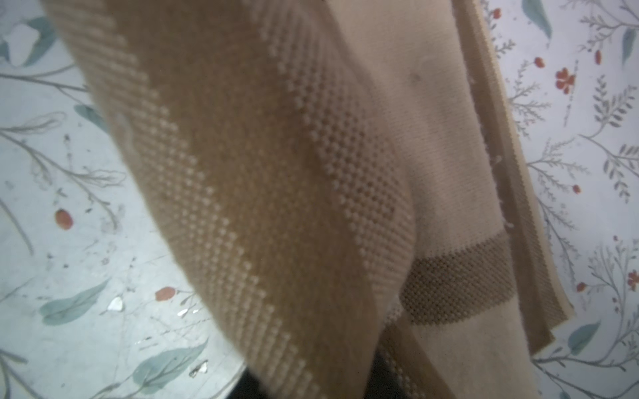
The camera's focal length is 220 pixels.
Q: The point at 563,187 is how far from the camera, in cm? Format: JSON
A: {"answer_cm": 14.8}
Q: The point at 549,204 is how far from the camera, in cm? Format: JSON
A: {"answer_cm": 14.5}
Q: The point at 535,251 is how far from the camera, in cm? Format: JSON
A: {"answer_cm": 14.0}
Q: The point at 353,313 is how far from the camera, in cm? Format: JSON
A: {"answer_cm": 6.3}
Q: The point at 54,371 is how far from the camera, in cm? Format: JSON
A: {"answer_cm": 9.2}
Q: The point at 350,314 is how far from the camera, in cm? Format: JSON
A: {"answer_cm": 6.3}
